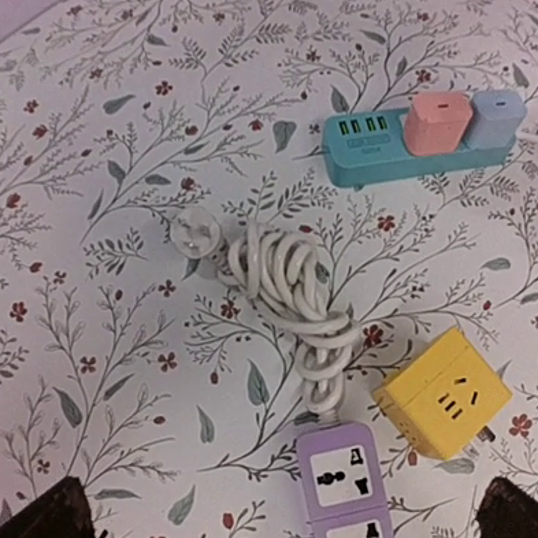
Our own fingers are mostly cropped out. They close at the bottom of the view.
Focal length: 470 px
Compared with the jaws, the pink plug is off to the right.
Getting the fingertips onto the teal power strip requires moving 5.9 cm to the right, 2.9 cm up and 28.5 cm forward.
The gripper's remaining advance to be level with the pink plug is 25.3 cm.
